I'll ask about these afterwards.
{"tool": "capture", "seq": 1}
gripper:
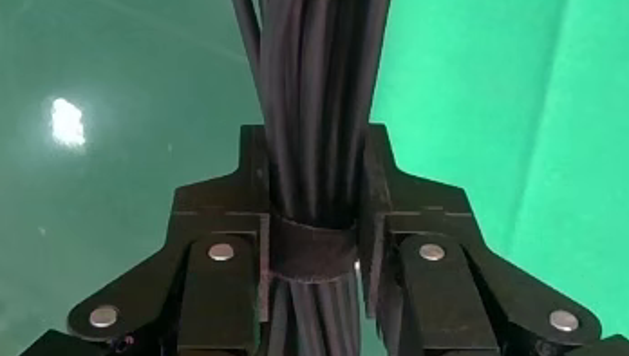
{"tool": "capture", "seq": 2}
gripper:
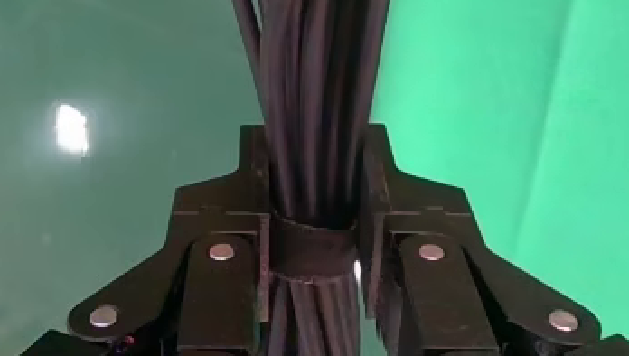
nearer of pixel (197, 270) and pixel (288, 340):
Pixel (197, 270).
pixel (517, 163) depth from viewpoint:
48.6cm.
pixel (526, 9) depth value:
44.5cm.
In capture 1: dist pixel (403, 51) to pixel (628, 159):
14.7cm.
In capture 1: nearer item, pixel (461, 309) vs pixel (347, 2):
Pixel (461, 309).
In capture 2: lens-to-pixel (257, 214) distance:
14.1cm.
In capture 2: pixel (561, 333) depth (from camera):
11.0cm.
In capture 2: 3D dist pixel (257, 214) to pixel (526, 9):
34.6cm.
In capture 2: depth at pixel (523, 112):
47.1cm.
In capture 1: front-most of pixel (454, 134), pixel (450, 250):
Pixel (450, 250).
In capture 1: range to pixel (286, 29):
14.3cm.
